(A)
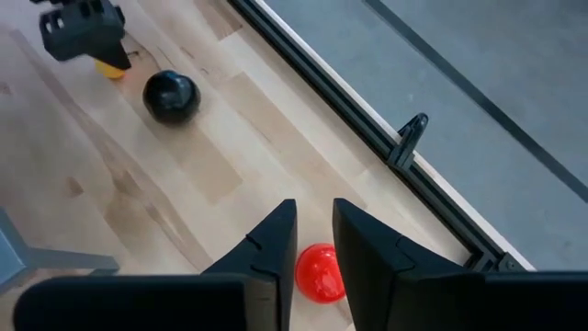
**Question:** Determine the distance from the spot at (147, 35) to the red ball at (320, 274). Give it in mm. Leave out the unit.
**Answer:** 350

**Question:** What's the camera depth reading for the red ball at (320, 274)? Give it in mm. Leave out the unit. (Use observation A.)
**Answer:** 271

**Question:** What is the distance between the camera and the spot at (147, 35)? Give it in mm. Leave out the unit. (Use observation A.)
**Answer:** 375

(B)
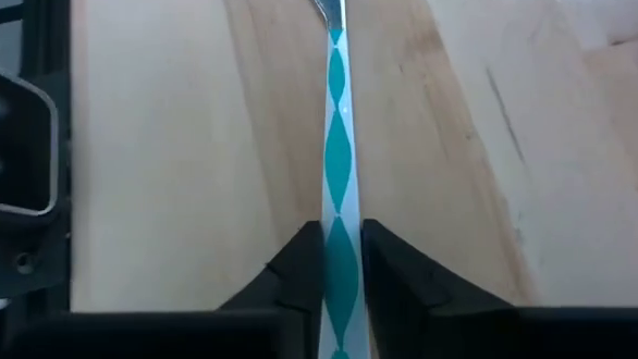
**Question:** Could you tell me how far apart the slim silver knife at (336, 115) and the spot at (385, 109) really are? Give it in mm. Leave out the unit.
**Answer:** 16

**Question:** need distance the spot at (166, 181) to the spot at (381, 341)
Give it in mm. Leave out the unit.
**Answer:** 78

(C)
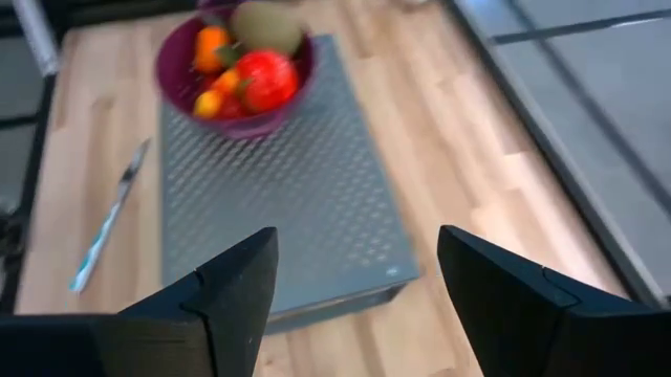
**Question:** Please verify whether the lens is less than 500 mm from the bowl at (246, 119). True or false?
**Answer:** True

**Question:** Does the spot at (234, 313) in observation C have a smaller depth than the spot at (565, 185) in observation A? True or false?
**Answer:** True

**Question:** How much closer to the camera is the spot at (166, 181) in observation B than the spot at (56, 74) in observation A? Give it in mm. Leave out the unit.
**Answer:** 234

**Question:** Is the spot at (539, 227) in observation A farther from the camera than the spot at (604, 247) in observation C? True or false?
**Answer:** True

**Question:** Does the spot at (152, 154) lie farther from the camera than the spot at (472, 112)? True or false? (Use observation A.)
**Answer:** False

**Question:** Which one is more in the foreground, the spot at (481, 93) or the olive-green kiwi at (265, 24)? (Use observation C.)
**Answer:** olive-green kiwi at (265, 24)

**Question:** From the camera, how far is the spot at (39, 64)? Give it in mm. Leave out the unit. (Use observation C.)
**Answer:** 585

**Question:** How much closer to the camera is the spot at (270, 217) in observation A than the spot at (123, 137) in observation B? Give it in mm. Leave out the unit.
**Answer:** 26

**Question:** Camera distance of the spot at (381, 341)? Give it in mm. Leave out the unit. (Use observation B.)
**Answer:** 83

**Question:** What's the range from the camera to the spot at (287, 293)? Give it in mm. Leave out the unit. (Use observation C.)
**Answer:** 286

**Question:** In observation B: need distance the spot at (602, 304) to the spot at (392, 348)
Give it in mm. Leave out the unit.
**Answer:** 62

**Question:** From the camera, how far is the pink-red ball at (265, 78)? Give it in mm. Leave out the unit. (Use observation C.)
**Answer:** 284

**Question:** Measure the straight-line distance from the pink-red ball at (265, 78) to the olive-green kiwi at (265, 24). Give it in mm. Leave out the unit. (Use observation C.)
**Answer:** 73

